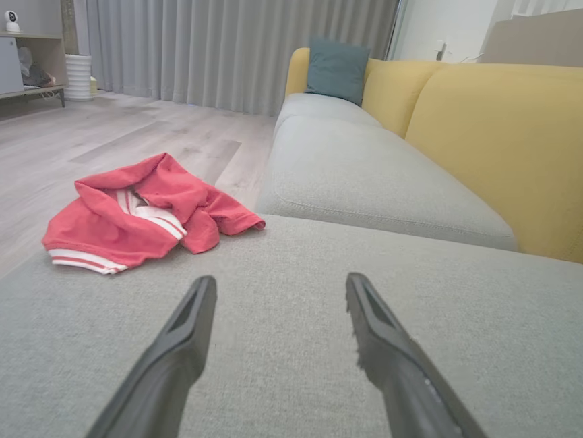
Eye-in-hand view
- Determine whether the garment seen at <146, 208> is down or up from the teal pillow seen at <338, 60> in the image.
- Down
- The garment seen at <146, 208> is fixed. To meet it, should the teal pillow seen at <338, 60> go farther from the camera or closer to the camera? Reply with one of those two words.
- Closer
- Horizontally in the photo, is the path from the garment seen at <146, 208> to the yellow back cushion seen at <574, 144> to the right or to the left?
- Right
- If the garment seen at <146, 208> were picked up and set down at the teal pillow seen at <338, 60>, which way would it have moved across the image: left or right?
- Right
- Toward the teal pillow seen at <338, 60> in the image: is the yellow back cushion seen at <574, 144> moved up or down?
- Up
